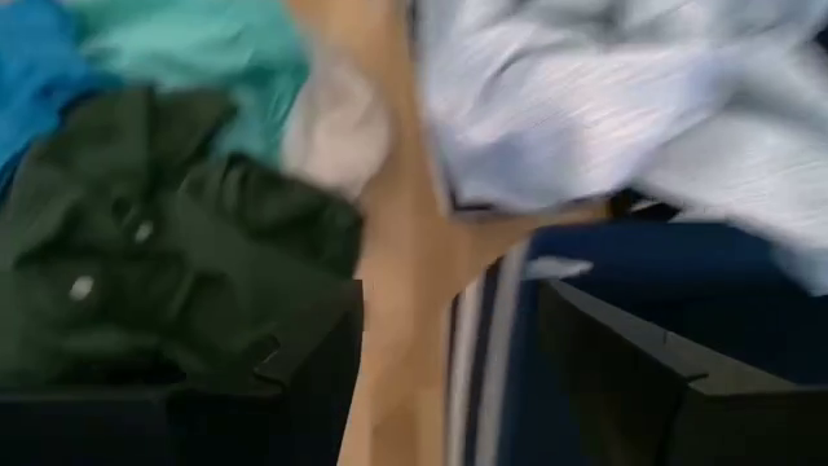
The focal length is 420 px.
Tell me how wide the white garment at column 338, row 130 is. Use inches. 4.0 in
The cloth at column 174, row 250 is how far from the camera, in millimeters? 350 mm
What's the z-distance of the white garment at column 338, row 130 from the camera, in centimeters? 42.3 cm
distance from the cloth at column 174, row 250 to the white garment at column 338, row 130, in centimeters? 18.8 cm
